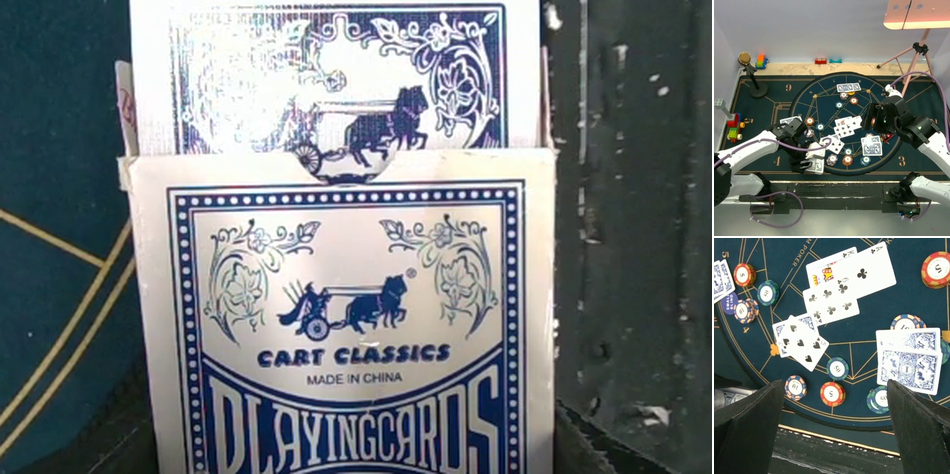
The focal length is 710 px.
the box near x=351, y=376 less than 0.032 m from the end effector fingertips
=> nope
